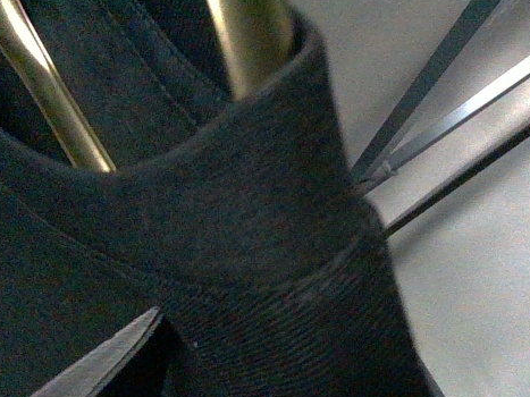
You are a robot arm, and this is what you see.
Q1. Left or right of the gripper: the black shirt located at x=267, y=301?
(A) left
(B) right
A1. (A)

